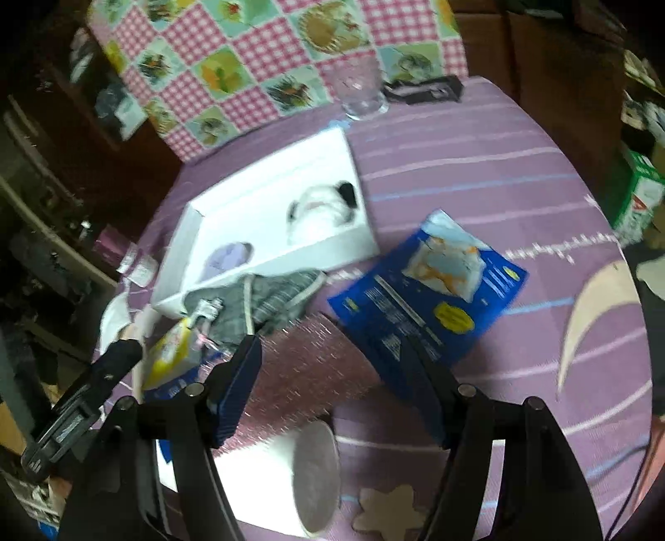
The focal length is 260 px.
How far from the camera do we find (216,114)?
1.611 feet

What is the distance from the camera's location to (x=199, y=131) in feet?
1.75

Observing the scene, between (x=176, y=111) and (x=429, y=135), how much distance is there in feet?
1.96

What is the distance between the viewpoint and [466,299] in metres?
0.16

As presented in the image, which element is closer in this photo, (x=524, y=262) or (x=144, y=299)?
(x=524, y=262)

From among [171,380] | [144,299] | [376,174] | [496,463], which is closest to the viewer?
[496,463]

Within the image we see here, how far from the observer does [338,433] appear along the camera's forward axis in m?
0.15

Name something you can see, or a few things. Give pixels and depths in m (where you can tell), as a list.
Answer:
- pink glittery roll (307, 366): 0.137 m
- box (266, 258): 0.202 m
- clear glass (361, 91)
- grey cloth (270, 300): 0.185 m

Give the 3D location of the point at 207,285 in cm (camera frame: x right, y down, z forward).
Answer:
(-11.7, 1.0, 22.4)

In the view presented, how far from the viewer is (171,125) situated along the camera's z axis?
19.69 inches

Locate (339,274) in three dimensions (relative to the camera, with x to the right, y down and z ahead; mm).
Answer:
(9, 0, 215)

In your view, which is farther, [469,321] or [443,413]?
[469,321]

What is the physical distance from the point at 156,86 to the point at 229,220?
467 millimetres

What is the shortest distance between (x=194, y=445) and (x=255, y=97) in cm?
60.5

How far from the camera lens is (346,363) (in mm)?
137

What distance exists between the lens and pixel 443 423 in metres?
0.06

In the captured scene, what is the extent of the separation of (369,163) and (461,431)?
0.29 m

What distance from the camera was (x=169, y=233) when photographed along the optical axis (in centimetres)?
44.2
